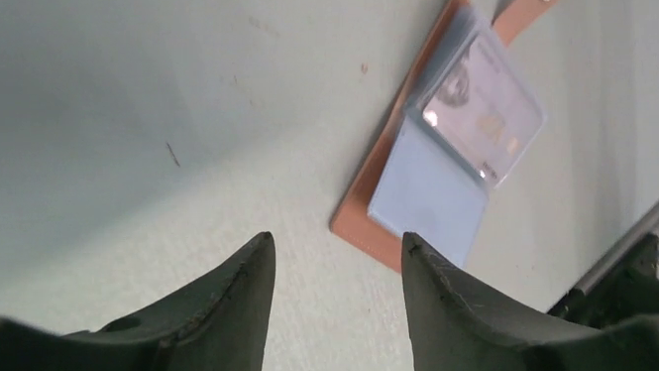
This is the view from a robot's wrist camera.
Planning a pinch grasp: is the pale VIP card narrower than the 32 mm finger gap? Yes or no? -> No.
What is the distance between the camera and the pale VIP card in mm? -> 250 mm.
